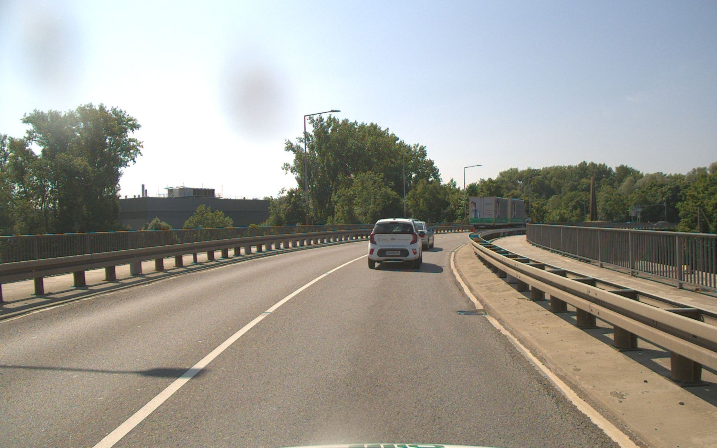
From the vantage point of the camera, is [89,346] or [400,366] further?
[89,346]

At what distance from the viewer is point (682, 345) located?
475 centimetres

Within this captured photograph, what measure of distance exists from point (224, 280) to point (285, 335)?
23.8ft

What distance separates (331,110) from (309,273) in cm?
2700

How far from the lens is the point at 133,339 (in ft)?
25.1

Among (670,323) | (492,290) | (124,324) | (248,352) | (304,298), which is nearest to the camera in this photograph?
(670,323)

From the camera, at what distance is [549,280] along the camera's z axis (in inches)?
348

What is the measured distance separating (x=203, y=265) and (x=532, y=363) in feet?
45.2

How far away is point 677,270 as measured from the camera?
37.0 ft

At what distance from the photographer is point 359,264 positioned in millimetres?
20079

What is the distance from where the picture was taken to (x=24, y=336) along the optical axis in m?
7.78

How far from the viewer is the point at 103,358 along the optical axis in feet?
21.2

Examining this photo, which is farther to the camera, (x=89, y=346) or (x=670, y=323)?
(x=89, y=346)

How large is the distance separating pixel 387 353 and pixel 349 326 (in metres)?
1.81

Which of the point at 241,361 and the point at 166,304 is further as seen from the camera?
the point at 166,304

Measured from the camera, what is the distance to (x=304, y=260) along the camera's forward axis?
72.3ft

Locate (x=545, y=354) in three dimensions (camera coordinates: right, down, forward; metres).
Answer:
(2.03, 1.42, 6.73)

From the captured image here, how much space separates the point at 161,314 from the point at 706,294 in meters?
8.92

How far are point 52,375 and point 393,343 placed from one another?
376 centimetres

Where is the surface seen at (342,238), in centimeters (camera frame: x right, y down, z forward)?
(-147, 114, 4047)

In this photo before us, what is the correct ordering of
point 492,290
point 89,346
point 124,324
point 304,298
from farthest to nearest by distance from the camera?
point 492,290
point 304,298
point 124,324
point 89,346

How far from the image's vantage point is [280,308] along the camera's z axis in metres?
10.3

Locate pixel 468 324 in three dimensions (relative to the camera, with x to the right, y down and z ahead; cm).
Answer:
(154, 147, 885)
